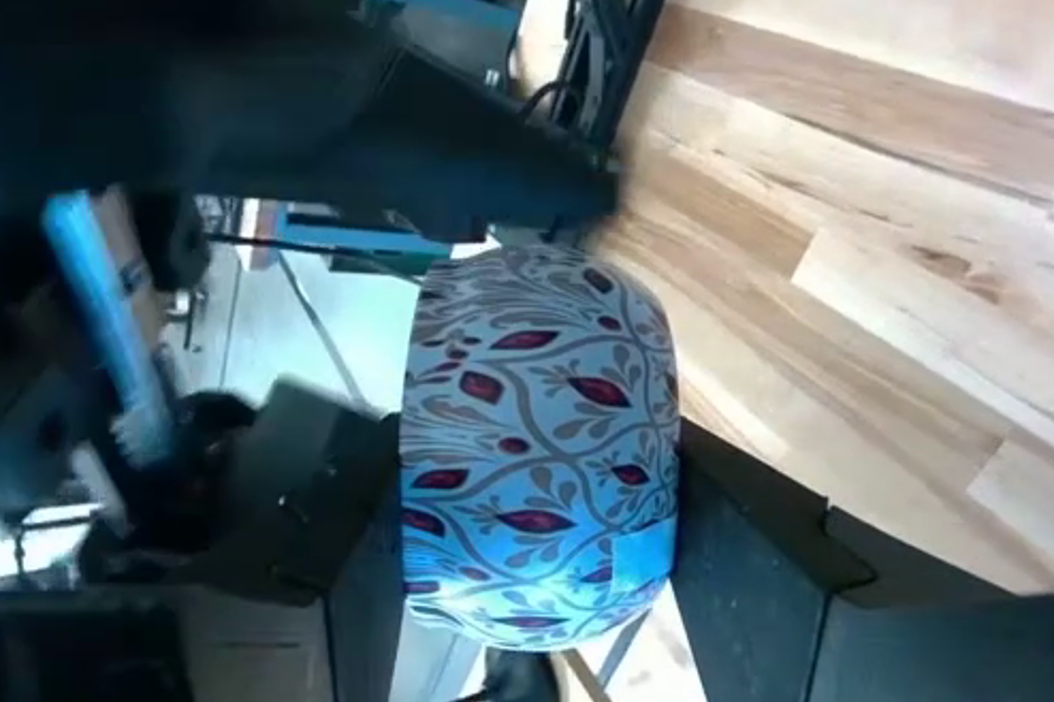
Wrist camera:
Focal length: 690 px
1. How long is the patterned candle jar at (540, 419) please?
Roughly 2.2 in.
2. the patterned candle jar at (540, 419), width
Roughly 1.4 in.
